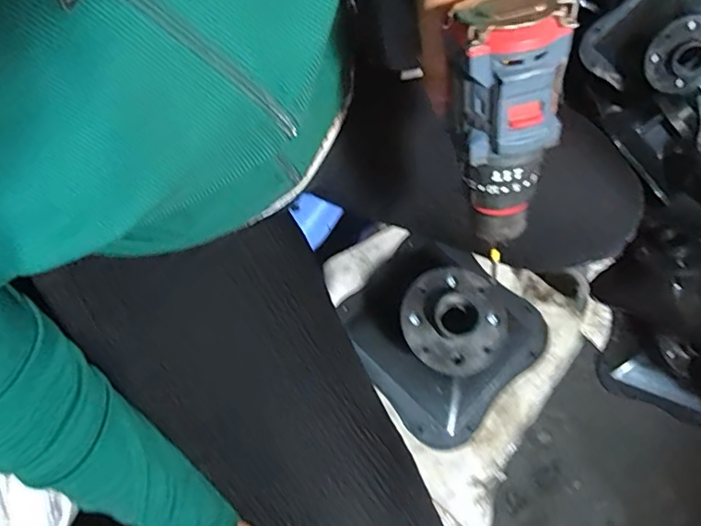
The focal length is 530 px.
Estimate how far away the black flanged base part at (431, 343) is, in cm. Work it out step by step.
Endpoints: (367, 277), (501, 393)
Physical span ≈ 17.3 cm
Span in pixels = sqrt((501 - 367)^2 + (393 - 277)^2) = 177 px
Depth = focal length * physical span / span in pixels = 530 * 17.3 / 177 = 51.8 cm
